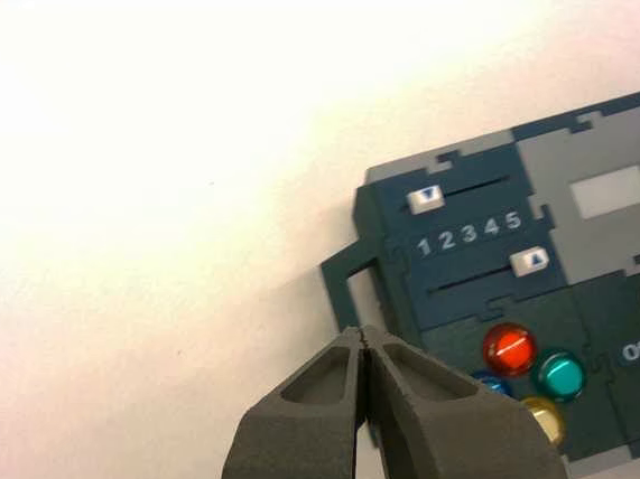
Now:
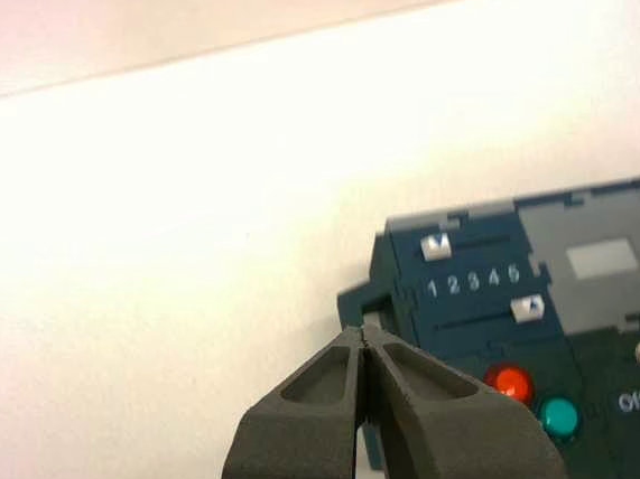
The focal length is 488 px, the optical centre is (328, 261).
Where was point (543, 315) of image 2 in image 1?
[545, 267]
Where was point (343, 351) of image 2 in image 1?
on the gripper
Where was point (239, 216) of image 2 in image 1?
[201, 162]
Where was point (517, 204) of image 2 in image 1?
[515, 135]
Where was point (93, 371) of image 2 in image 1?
[72, 352]
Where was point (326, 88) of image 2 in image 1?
out of view
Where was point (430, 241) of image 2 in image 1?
[419, 195]
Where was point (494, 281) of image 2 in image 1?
[492, 231]
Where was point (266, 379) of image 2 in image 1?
[254, 343]
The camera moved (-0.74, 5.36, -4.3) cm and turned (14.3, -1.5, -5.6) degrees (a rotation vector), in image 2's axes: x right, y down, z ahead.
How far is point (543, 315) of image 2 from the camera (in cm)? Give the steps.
Same point in image 1: (545, 267)
Lens distortion: small
Corrected for the turn = (545, 267) rotated by (-14.3, 1.5, 5.6) degrees = (562, 416)
Disparity in y = 416 - 315 = 101 px
Pixels from centre = 416 - 261 = 155 px
Depth = (focal length * move down - pixels from centre * move ahead) / disparity = (488 * 5.36 - 155 * (-4.3)) / 101 = (2615.68 - (-666.5)) / 101 = 3282.18 / 101 = 32.5 cm
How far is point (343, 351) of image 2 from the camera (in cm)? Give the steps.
Same point in image 1: it moves with the camera, so can't triangulate
Estimated depth ~ 11.5 cm
